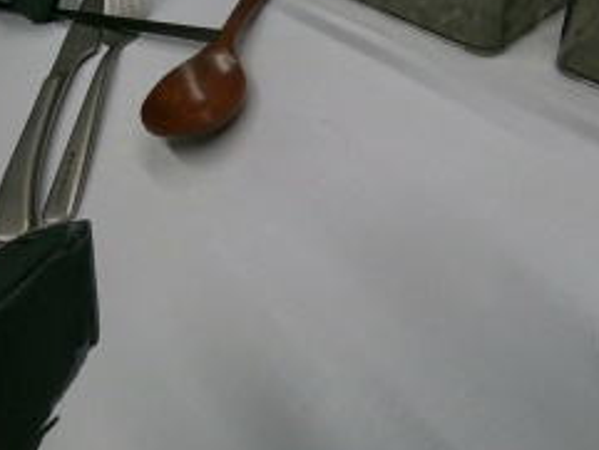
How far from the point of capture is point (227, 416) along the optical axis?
15.1 cm

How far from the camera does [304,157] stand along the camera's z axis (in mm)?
213

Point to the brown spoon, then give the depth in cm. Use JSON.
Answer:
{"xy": [205, 75], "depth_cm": 23.0}

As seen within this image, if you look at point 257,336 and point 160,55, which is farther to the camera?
point 160,55

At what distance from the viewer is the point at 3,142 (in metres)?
0.25

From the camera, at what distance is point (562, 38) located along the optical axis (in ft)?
0.71

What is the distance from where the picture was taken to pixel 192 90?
225 millimetres

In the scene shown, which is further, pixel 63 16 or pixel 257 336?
pixel 63 16

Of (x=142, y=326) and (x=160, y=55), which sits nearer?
(x=142, y=326)

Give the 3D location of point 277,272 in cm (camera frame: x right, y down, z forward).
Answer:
(-0.7, 1.5, 18.0)

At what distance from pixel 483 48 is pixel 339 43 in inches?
2.65

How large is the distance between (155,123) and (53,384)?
0.529 feet

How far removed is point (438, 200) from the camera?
0.618ft

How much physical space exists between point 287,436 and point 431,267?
67 millimetres

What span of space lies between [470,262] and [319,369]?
0.06 meters

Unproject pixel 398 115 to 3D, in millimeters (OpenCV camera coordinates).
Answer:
(41, -45, 219)

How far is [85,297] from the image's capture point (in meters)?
0.08

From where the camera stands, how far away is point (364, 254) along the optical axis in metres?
0.18

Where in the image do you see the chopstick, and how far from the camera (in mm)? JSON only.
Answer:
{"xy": [130, 21], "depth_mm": 297}
